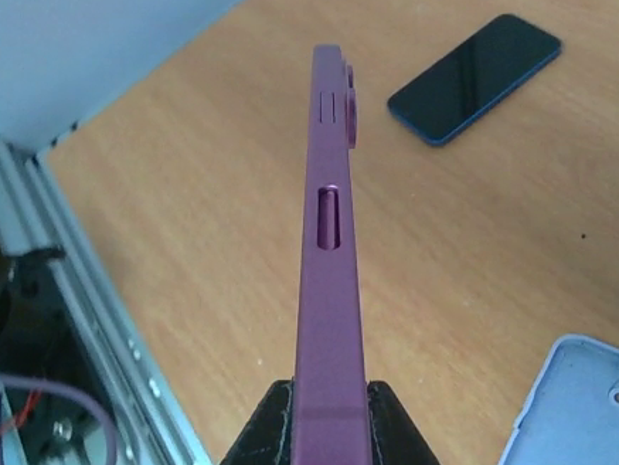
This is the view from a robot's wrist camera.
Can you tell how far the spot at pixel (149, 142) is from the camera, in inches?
23 in.

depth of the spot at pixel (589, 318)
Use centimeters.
34 cm.

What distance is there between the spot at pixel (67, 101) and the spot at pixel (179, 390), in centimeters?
43 cm.

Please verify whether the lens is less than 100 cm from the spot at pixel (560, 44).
Yes.

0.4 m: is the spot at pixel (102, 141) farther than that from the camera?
Yes.

